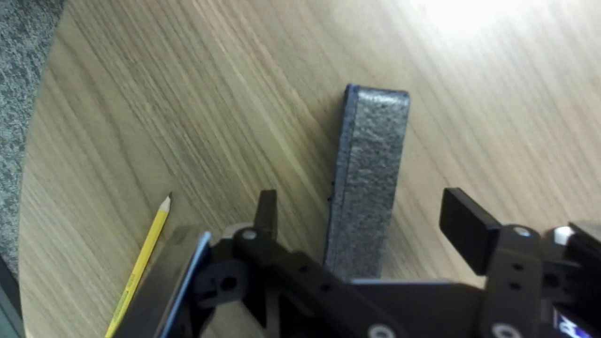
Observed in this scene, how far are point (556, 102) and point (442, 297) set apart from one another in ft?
0.589

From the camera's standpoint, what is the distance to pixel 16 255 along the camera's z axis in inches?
48.56

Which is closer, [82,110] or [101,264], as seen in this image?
[82,110]

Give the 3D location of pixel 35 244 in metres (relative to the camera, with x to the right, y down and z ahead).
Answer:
(-0.211, 0.060, 0.274)

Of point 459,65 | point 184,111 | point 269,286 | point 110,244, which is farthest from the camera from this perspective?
point 110,244

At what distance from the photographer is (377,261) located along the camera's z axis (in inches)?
7.62

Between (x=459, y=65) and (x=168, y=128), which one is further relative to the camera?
(x=168, y=128)

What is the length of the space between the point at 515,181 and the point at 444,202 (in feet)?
0.264

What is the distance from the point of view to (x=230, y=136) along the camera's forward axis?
0.780ft

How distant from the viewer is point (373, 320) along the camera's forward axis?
2.84 inches

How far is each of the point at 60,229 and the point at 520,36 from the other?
13.61 inches

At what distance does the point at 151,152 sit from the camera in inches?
9.75

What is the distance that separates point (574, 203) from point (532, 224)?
2.8cm

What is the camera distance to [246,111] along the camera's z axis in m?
0.233

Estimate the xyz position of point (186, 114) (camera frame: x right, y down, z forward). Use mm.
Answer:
(-80, -38, 239)

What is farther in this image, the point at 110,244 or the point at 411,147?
the point at 110,244

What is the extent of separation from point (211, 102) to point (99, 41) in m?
0.088

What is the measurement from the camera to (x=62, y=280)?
0.278 meters

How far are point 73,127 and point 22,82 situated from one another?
1.083 metres

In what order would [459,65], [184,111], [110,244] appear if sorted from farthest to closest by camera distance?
[110,244], [184,111], [459,65]

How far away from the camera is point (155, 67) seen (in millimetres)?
236

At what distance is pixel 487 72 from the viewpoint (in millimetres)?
207

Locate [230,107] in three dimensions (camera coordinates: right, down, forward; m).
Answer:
(-0.048, -0.042, 0.234)
